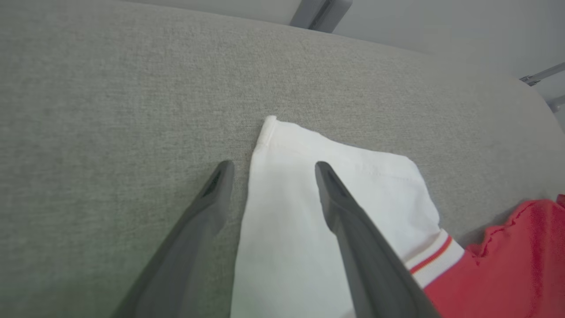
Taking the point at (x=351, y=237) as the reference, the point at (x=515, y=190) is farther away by thirteen centimetres.
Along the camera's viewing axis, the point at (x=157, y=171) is eleven centimetres out.
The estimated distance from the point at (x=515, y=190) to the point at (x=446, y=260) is fourteen centimetres.
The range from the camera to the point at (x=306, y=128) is fourteen centimetres.
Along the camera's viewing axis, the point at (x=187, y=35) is fifteen centimetres out.
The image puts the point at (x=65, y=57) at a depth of eleven centimetres.
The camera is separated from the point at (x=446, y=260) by thirteen centimetres.
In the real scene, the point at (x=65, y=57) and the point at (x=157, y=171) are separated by nine centimetres, point to point.
